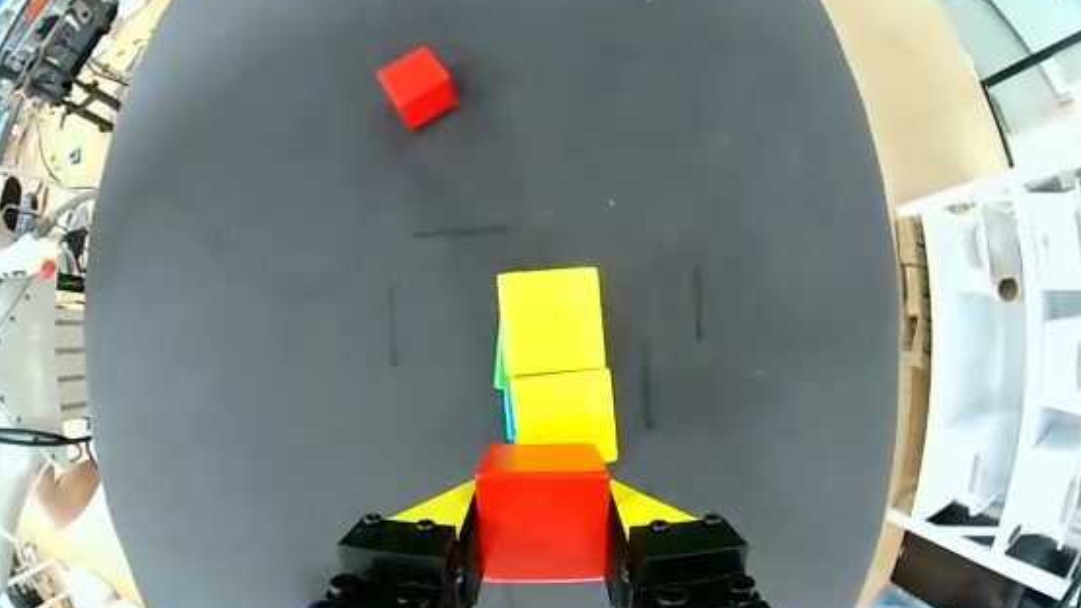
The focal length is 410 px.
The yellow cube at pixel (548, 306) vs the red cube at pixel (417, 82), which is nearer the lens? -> The yellow cube
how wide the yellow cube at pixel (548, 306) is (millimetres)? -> 30 mm
